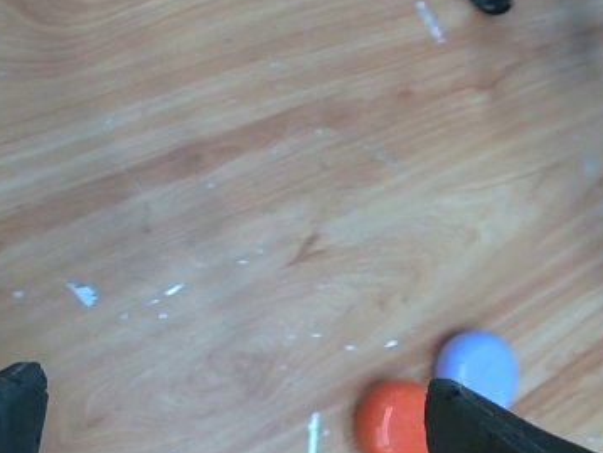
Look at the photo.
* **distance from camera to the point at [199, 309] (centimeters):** 31
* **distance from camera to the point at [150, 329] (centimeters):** 30
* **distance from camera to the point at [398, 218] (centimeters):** 37
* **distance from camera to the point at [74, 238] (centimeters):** 29
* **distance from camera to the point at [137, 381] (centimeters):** 29
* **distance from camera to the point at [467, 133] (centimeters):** 41
